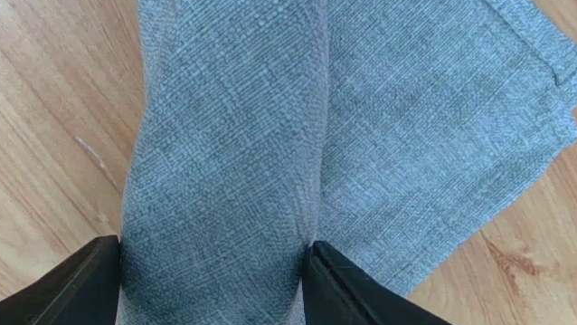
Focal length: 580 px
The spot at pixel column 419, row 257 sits 7.7 in from the camera.
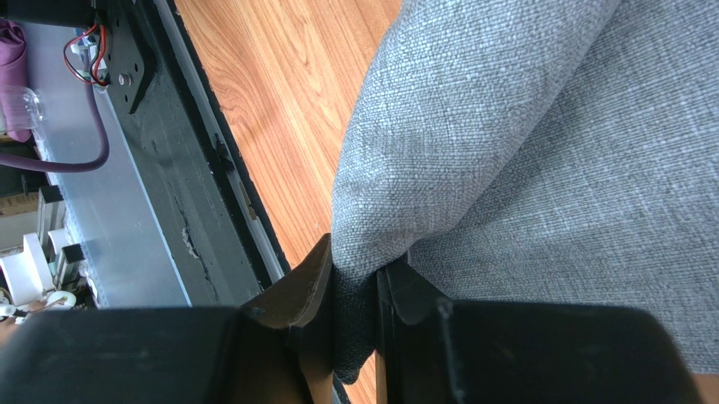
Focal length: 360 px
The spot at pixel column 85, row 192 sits 19.5 in from the camera.
